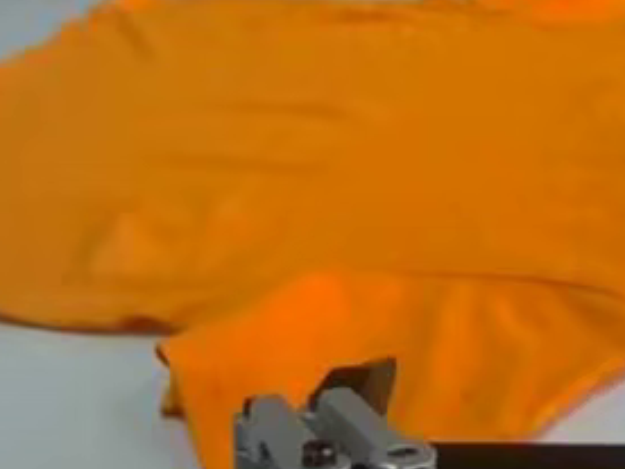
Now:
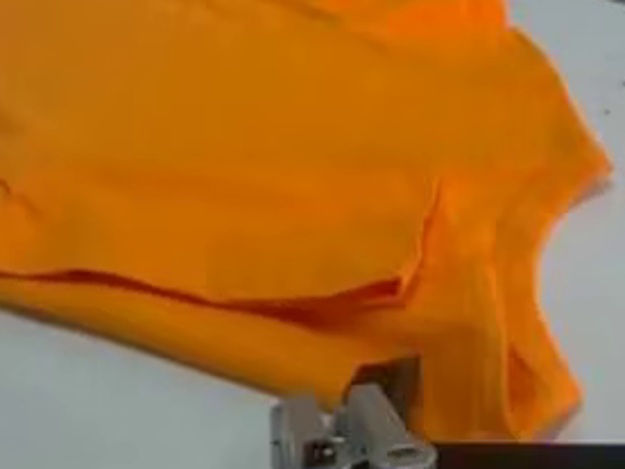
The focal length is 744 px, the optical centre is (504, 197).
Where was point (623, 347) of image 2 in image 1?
out of view
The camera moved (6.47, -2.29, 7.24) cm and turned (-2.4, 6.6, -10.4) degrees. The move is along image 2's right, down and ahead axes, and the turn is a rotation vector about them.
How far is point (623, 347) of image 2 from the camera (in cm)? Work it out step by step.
Match in image 1: out of view, so can't triangulate
Estimated depth ~ 27.1 cm
